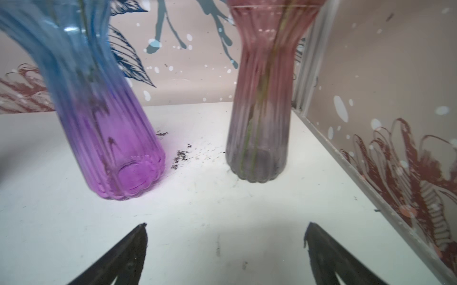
Input: Compute the distance along the gripper's forward axis from the finger tips to the vase near (59, 30). Use mm. No need to be exact. Leave out the unit.
Output: 95
Input: gripper to the vase near (59, 30): go left or go right?
Output: left
Input: In image space from the wrist cam, does the gripper go up or down toward the vase near (59, 30)?
Output: up
